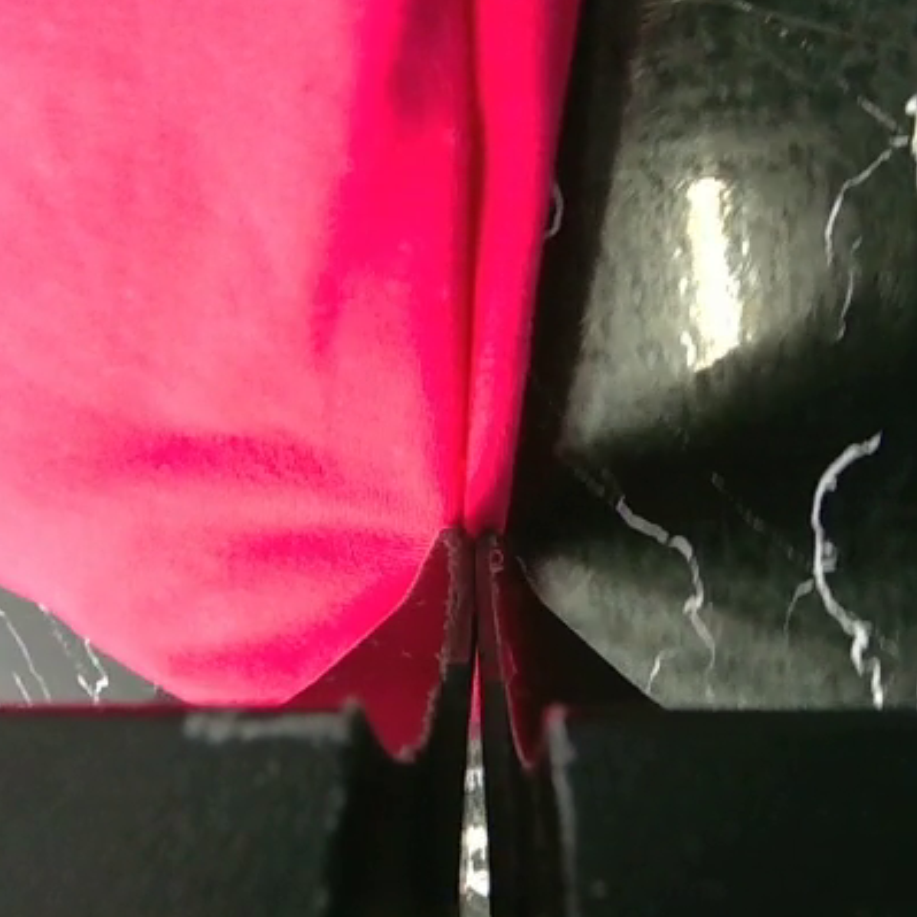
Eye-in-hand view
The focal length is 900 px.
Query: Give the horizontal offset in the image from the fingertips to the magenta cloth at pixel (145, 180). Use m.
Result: 0.051 left
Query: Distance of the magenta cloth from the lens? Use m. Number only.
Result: 0.140
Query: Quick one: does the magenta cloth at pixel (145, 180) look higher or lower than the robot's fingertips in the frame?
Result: higher
